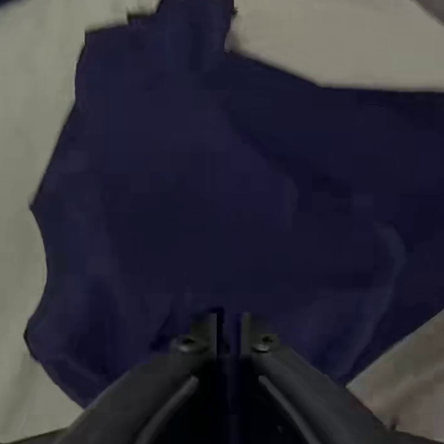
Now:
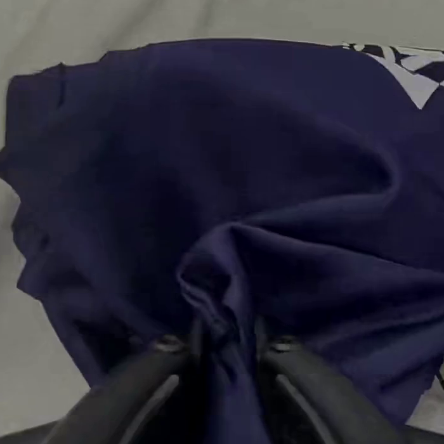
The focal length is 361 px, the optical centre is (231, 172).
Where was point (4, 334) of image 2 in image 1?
[37, 418]
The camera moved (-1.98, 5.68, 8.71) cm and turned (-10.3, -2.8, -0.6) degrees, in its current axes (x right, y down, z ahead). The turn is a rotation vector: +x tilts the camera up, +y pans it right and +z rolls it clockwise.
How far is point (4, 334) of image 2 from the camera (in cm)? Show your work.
Same point in image 1: (37, 418)
Lens distortion: too large to triangulate
Depth by eye ~ 13.9 cm
